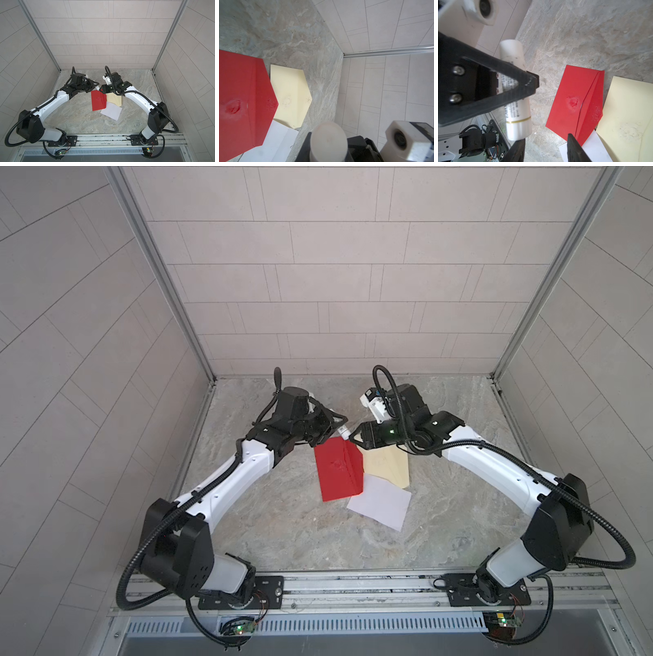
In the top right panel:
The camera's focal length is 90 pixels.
Question: Does the hand's line of travel pass the white glue stick located at (517, 112) at a distance of 0.02 metres or less? Write 1 for yes and 0 for no.
Answer: 0

Question: Could you estimate how far the white letter located at (591, 147) is from the fingertips of the gripper in meters?
Answer: 0.217 metres.

